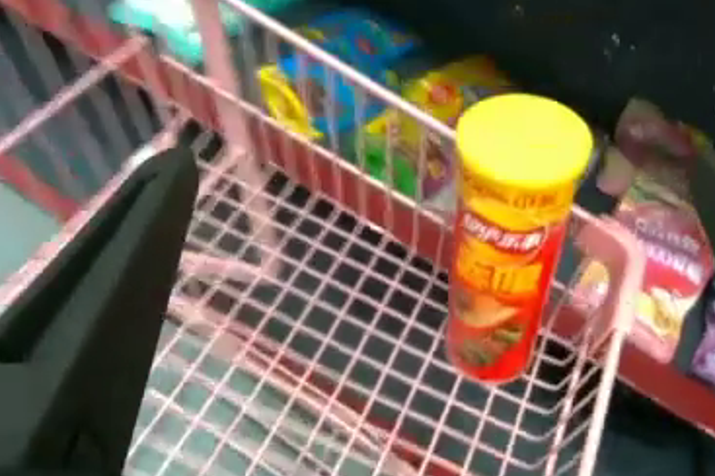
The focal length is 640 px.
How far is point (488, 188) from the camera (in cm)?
32.4
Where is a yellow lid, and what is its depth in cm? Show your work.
Position in the image: (525, 137)
Edge pixels: (456, 142), (591, 142)
Span in pixels = 591 - 456 = 135 px
Physical span ≈ 6.9 cm
Depth = focal length * physical span / span in pixels = 640 * 6.9 / 135 = 32.7 cm
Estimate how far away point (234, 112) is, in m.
0.58
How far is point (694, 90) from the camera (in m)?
0.74
